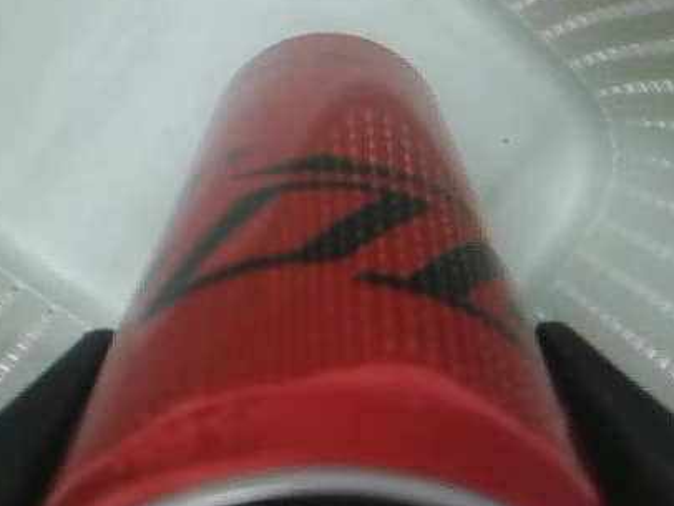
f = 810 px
(1) From this vantage point, how far off is the point at 653,216?
Solution: 0.193 meters
(2) What's the z-distance of the point at 605,249 from the camera?
Solution: 0.206 meters
(3) How far into the scene is the point at 605,319, counting from the camera?
Solution: 0.196 meters
(4) How far from the camera would you say the point at 581,191 is?
Solution: 0.214 meters
(5) Which object lies further away from the lens, the point at 88,458 or the point at 510,67?
Solution: the point at 510,67
